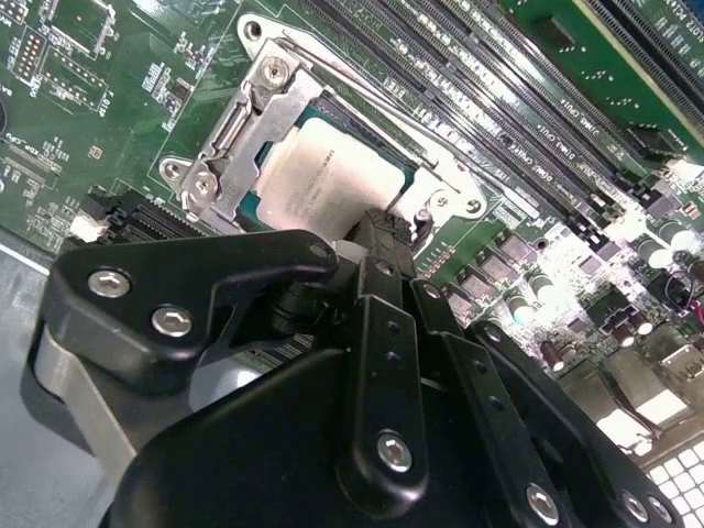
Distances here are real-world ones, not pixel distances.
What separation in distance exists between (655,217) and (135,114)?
0.176 metres

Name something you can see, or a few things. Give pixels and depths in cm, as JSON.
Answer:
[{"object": "cover", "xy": [237, 132], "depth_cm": 14.4}, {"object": "cpu", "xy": [325, 177], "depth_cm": 14.8}]

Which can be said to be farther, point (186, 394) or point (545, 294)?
point (545, 294)

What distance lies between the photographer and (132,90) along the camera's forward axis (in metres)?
0.144

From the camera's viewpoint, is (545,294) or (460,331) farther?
(545,294)

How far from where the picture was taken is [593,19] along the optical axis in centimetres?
10.1

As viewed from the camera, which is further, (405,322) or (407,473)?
(405,322)

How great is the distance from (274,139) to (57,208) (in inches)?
3.63

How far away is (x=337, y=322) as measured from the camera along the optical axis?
4.11 inches

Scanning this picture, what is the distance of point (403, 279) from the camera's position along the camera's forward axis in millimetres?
124

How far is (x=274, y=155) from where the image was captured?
146 mm

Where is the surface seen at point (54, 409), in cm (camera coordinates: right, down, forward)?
(-5.0, 2.5, 7.4)

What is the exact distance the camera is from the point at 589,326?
0.602 ft

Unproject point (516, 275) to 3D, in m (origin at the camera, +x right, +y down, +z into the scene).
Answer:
(0.066, 0.005, 0.172)

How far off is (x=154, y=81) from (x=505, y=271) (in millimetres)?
140

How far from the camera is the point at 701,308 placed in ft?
0.505

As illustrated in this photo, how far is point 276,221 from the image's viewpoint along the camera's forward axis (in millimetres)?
156

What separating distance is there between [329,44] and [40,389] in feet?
0.385
